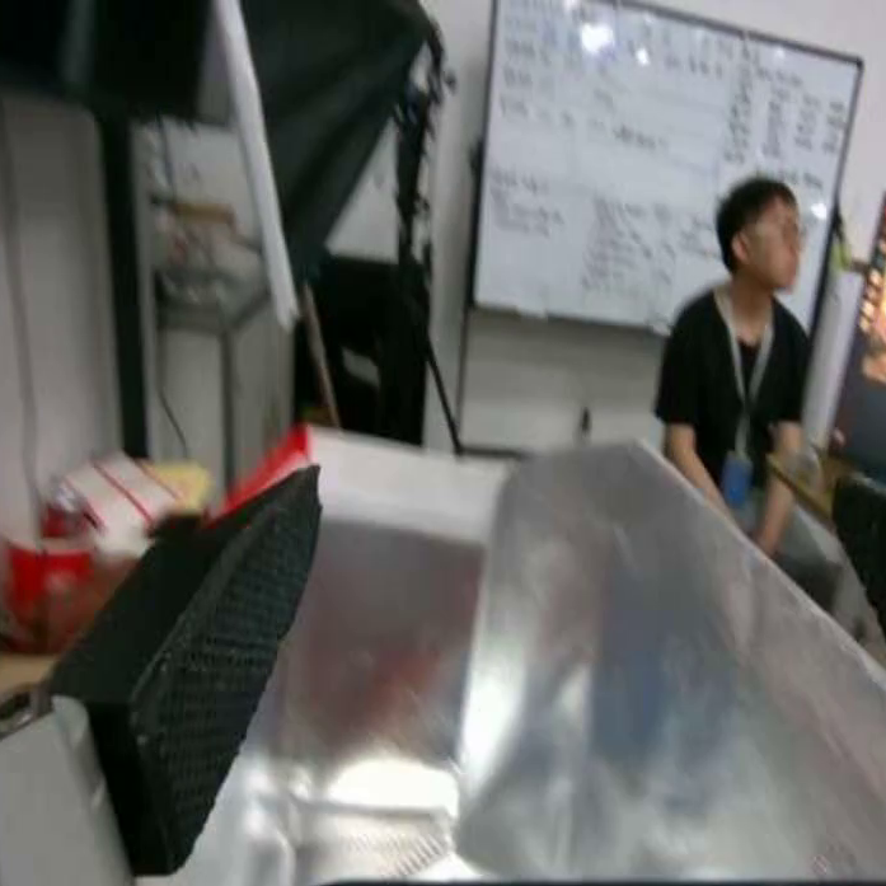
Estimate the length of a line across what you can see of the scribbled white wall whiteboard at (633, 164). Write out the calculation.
Actual size ≈ 144.7 cm
Opposite edges: (483, 143), (840, 194)
Size in the image = √((840 − 483)² + (194 − 143)²) = 361 px
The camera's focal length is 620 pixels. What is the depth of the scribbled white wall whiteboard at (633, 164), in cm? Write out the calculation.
Depth = focal length × actual size / size in the image = 620 × 144.7 / 361 = 248.5 cm
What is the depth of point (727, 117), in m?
2.340
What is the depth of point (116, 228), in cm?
107.3
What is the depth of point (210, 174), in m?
2.143
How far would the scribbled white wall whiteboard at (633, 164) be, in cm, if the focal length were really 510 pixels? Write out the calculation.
Depth = focal length × actual size / size in the image = 510 × 144.7 / 361 = 204.4 cm
